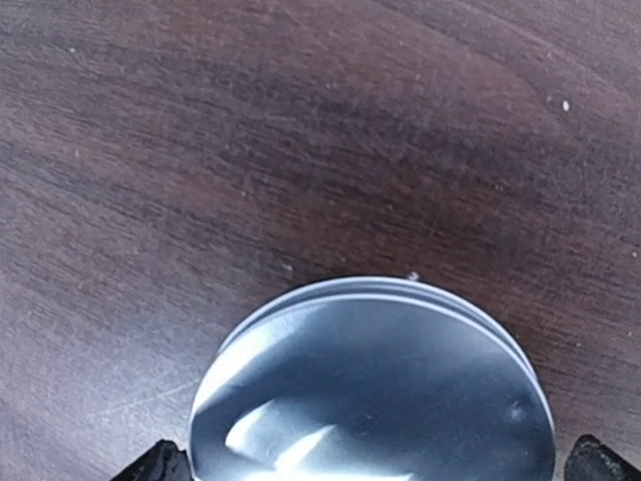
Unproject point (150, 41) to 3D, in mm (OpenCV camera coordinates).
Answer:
(-44, -50, 108)

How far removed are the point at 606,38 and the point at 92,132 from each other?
13.1cm

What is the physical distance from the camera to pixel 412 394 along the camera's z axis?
8.4 centimetres

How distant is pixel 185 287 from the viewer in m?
0.11

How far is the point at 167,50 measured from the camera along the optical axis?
0.11 m

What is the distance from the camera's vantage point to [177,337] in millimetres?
113

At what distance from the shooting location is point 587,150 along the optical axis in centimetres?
9.3

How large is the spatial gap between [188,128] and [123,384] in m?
0.07

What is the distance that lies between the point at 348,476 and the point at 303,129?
7.4 centimetres

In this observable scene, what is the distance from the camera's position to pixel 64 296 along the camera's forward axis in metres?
0.12

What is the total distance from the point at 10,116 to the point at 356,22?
0.10 metres

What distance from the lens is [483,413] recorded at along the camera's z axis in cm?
8.3

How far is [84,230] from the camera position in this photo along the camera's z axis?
4.53 inches

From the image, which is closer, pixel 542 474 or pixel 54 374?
pixel 542 474

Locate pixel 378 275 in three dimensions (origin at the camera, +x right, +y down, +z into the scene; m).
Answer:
(0.013, 0.008, 0.103)

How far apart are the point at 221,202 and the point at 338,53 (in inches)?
1.70

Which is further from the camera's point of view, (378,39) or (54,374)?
(54,374)

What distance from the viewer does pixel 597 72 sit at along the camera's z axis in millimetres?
91

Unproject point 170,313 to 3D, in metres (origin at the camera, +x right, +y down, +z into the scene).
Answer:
(-0.037, 0.018, 0.113)

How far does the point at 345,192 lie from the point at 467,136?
30mm

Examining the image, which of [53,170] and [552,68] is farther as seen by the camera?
[53,170]
